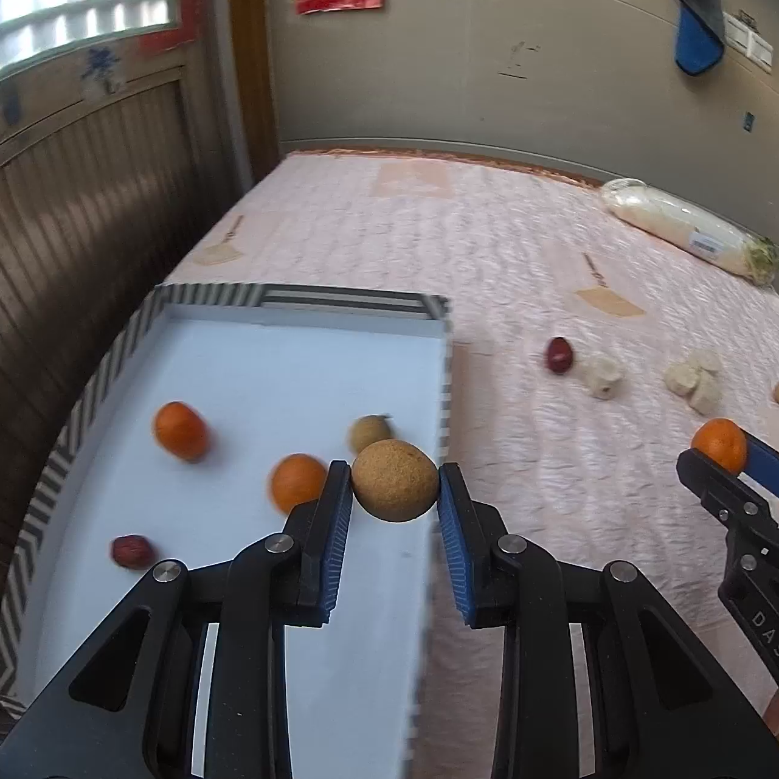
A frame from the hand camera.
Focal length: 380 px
in camera coordinates (x right, y down, z forward), what is the position of the red date? use centimeters. -> -13.3, 8.5, 14.4
